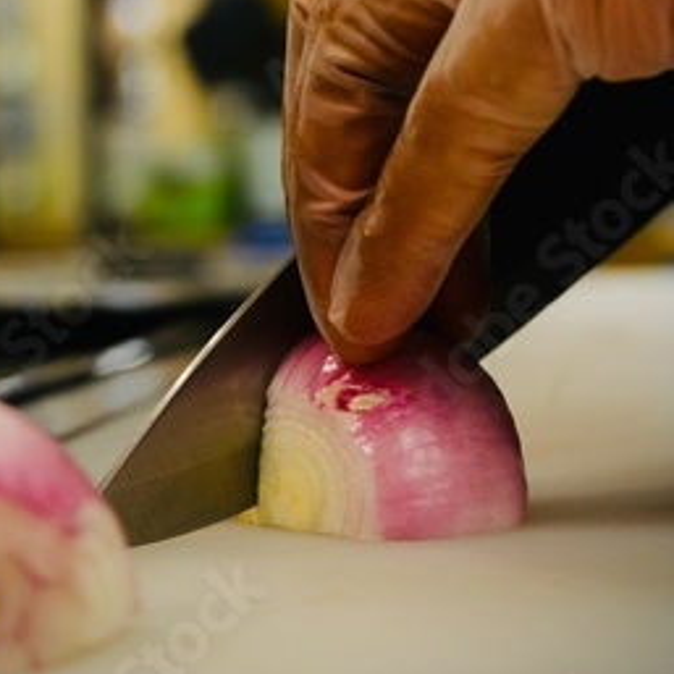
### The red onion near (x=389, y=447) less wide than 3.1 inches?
Yes

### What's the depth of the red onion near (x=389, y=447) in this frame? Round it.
18 inches

